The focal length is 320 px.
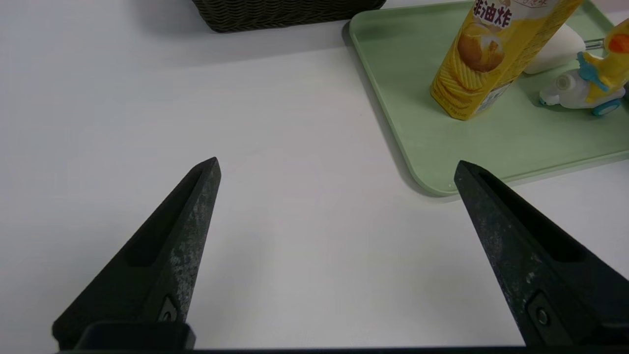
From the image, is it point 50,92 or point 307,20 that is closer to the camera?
point 50,92

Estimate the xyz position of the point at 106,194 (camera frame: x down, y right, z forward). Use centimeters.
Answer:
(1.5, -19.1, 28.9)

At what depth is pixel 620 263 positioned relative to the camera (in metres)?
0.30

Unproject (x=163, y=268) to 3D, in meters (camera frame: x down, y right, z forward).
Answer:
(0.020, -0.034, 0.072)

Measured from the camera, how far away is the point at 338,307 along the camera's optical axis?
26.1 centimetres

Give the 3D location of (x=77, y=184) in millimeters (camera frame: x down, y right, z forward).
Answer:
(5, -219, 291)

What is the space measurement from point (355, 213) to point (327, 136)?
0.289 ft

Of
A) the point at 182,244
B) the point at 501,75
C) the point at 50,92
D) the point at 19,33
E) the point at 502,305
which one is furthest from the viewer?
the point at 19,33

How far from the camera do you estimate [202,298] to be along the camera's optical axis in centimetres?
25.6

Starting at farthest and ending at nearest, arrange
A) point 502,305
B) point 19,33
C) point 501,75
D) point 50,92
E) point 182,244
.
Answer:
point 19,33, point 50,92, point 501,75, point 502,305, point 182,244

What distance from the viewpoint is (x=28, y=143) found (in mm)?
306

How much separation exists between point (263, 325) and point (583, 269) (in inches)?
8.90

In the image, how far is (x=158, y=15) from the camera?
0.40 meters

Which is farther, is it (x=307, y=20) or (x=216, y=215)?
(x=307, y=20)

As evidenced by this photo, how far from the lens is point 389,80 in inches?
14.82

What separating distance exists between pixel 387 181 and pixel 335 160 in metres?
0.06

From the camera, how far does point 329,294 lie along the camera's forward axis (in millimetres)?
265

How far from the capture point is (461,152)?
1.110ft

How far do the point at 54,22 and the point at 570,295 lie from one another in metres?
0.53

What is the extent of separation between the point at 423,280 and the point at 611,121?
317mm

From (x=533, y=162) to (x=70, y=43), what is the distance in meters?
0.54

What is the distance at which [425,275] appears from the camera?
0.911 feet
